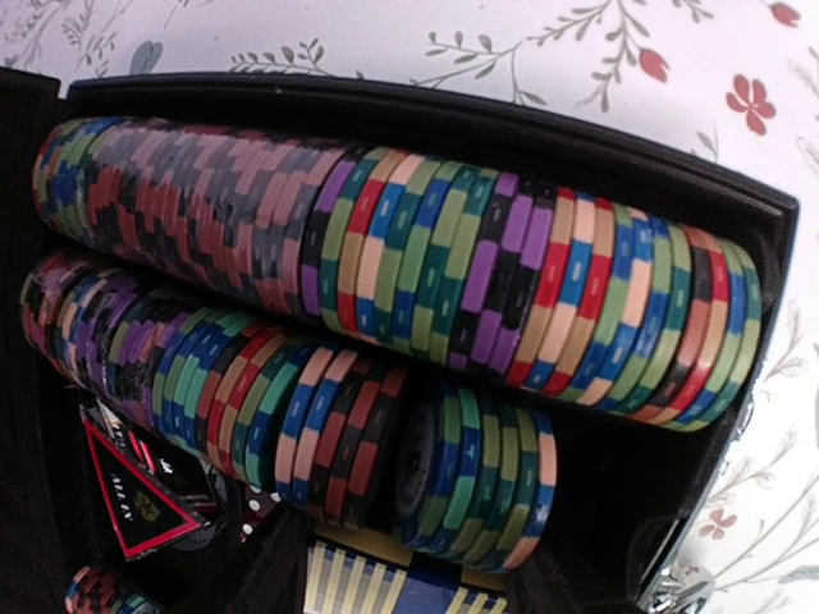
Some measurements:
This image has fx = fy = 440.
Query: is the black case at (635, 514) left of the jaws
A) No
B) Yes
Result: A)
